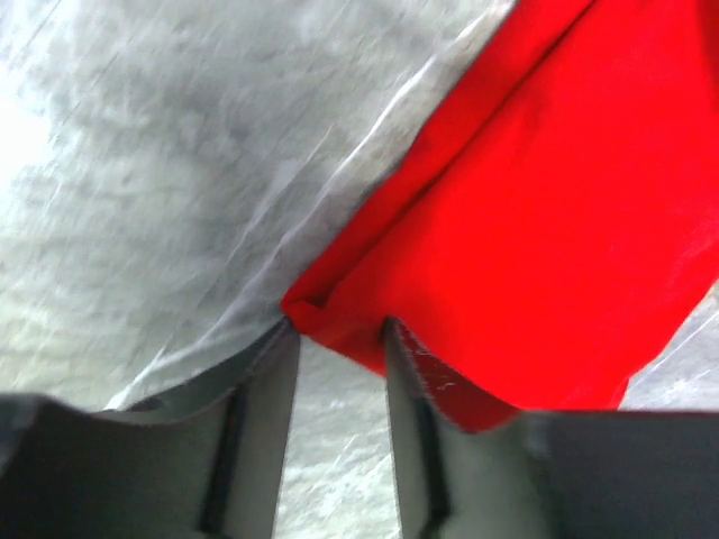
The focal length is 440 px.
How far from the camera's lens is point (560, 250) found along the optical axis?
17.7 centimetres

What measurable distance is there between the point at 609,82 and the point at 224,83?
0.407ft

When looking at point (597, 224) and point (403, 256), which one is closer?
point (403, 256)

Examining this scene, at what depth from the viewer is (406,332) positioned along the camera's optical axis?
12.5 cm

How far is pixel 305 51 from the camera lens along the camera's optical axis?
10.9cm

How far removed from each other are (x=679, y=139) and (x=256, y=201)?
166mm

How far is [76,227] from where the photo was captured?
107mm

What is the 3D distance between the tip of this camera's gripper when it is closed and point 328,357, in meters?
0.02

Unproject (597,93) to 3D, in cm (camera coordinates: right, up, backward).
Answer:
(8.0, 5.9, -14.5)

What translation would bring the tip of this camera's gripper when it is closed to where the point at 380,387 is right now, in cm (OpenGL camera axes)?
(1.6, -3.2, -4.0)

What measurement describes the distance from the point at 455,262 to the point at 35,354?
13.1 cm

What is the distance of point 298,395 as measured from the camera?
0.559 ft

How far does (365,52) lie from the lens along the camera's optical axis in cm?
11.5

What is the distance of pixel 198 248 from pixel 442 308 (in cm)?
8.9

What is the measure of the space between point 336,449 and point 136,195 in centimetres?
14.2

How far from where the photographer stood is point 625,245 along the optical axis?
192mm

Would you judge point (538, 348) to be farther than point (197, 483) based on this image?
Yes

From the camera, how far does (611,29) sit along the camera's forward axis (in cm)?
13.6

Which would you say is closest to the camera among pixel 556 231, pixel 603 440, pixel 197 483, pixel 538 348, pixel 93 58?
pixel 603 440

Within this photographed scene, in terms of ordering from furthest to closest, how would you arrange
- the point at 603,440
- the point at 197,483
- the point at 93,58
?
the point at 93,58, the point at 197,483, the point at 603,440

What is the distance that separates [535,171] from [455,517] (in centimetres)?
12.6

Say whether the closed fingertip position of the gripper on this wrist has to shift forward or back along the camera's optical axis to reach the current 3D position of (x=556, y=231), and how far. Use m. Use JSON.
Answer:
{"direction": "forward", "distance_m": 0.022}

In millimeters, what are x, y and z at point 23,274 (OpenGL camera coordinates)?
(-83, -1, -108)

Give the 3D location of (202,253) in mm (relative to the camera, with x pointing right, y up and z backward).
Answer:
(-44, 5, -124)

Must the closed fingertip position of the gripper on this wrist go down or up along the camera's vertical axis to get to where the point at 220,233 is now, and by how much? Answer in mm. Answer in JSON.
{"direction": "up", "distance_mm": 29}

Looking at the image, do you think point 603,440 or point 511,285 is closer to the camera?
point 603,440

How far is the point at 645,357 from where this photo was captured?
0.24m
